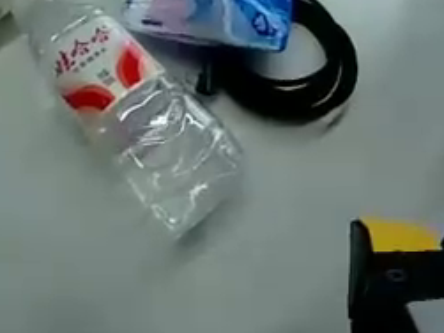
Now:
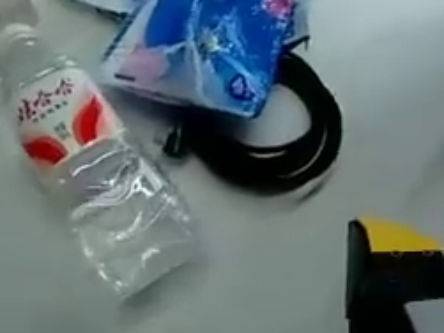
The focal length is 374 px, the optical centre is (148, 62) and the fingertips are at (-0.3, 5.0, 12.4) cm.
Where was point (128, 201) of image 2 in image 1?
[176, 138]
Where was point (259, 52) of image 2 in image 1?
out of view
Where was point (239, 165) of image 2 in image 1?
[267, 99]
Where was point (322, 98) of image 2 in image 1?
[335, 34]
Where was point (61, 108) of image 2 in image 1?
[100, 55]
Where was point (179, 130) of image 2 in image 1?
[209, 69]
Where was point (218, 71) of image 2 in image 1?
[242, 10]
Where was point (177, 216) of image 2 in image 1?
[221, 150]
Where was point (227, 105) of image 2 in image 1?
[255, 40]
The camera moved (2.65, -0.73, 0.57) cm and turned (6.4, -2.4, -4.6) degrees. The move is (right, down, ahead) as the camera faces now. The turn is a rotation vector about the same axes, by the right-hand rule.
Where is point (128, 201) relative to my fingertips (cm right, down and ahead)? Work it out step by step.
Same point in image 1: (176, 138)
Lens distortion: small
Without the rotation = (176, 138) rotated by (-6.4, 2.4, 4.6) degrees = (185, 186)
Disparity in x = 185 − 128 = 57 px
Pixels from centre = 185 − 148 = 37 px
Depth = (focal length × move right − pixels from centre × move ahead) ÷ disparity = (374 × 2.65 − 37 × 0.57) ÷ 57 = (991.1 − 21.09) ÷ 57 = 970.01 ÷ 57 = 17.0 cm
Right of the camera ≈ -1.0 cm
Down from the camera ≈ 6.6 cm
From the fingertips = (right, down, depth) − fingertips = (-1.0, 6.6, 17.0) − (-0.3, 5.0, 12.4) = (-0.7, 1.6, 4.6) cm
Is that point where the fingertips would close? no
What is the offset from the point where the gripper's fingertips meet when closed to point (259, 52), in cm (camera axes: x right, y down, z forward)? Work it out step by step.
Same point in image 1: out of view, so can't triangulate
Depth ≈ 24.0 cm
Right of the camera ≈ 7.3 cm
Down from the camera ≈ -0.7 cm
From the fingertips = (right, down, depth) − fingertips = (7.3, -0.7, 24.0) − (-0.3, 5.0, 12.4) = (7.6, -5.7, 11.6) cm
Is that point where the fingertips would close? no
